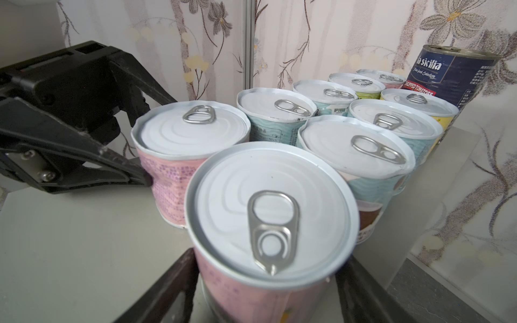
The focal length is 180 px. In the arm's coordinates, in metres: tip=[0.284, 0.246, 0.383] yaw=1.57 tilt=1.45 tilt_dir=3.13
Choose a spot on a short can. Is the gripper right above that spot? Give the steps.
Short can: at (367, 86)
Going straight down, the gripper lands at: (263, 258)
Offset right in the picture ≈ 0.137 m
Offset up in the picture ≈ 0.199 m
Picture right, in the arm's axes = (cos(yaw), sin(yaw)) = (cos(1.57), sin(1.57)) = (0.001, 1.000)
Picture up, in the arm's axes = (-sin(yaw), cos(yaw)) = (-1.000, 0.001)
Move = offset right × picture right + offset up × picture up = 0.137 × (0.001, 1.000) + 0.199 × (-1.000, 0.001) = (-0.199, 0.137) m
New position = tip + move = (0.284, 0.246) + (-0.199, 0.137) = (0.085, 0.383) m
Distance to move = √((-0.199)² + 0.137²) = 0.242 m
Lined up (within 0.02 m)? 0.242 ≥ 0.02, so no
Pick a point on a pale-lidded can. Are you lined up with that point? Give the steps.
Pale-lidded can: at (365, 151)
Going straight down, the gripper lands at: (263, 258)
Offset right in the picture ≈ 0.061 m
Offset up in the picture ≈ 0.045 m
Picture right, in the arm's axes = (cos(yaw), sin(yaw)) = (cos(1.57), sin(1.57)) = (0.001, 1.000)
Picture up, in the arm's axes = (-sin(yaw), cos(yaw)) = (-1.000, 0.001)
Move = offset right × picture right + offset up × picture up = 0.061 × (0.001, 1.000) + 0.045 × (-1.000, 0.001) = (-0.045, 0.061) m
New position = tip + move = (0.284, 0.246) + (-0.045, 0.061) = (0.239, 0.307) m
Distance to move = √((-0.045)² + 0.061²) = 0.076 m
Lined up (within 0.02 m)? 0.076 ≥ 0.02, so no
